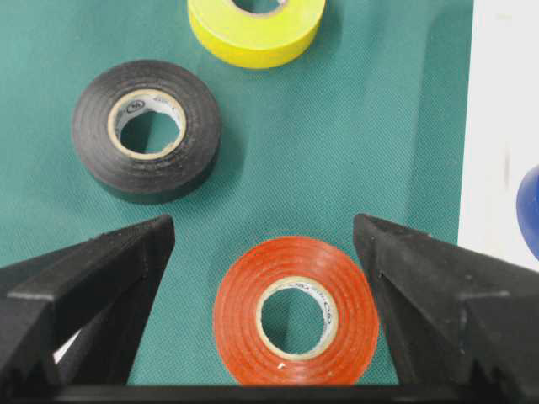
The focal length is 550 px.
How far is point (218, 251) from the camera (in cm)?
26.1
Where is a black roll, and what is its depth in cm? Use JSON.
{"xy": [133, 88], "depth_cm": 26.2}
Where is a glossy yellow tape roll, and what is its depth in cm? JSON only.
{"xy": [248, 39], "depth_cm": 27.5}
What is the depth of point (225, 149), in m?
0.277
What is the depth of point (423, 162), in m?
0.284
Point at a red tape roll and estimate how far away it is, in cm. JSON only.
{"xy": [306, 264], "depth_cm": 24.5}
